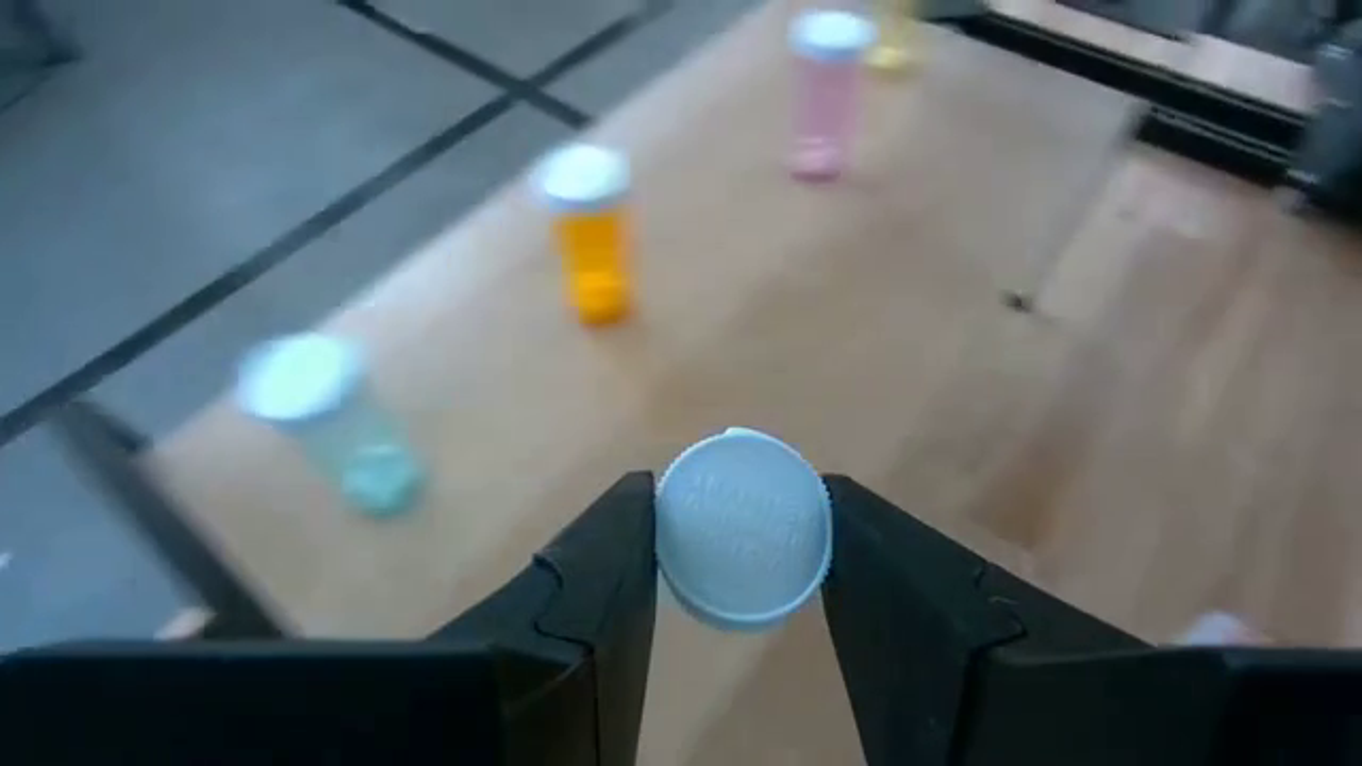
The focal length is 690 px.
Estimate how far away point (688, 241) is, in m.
0.28
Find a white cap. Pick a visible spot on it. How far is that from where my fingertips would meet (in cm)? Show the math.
Where the fingertips would meet: at (749, 509), depth ≈ 11.0 cm
White cap: at (745, 507), depth ≈ 9.8 cm
Ahead = object depth - fingertip depth = 9.8 - 11.0 = -1.2 cm
Right of the fingertips ≈ -0.2 cm
Down from the fingertips ≈ -0.2 cm
Total distance = sqrt(ahead^2 + right^2 + down^2) = sqrt((-1.2)^2 + (-0.2)^2 + (-0.2)^2) = 1.2 cm
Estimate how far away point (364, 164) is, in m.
1.84
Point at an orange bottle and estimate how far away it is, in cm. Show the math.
Pixel: (584, 171)
Edge pixels: (557, 234), (627, 233)
Apparent size = sqrt((627 - 557)^2 + (234 - 233)^2) = 70 px
Actual size ≈ 2.2 cm
Depth = focal length * actual size / apparent size = 690 * 2.2 / 70 = 21.7 cm
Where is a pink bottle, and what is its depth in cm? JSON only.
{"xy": [831, 32], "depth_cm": 25.0}
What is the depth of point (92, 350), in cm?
151.8
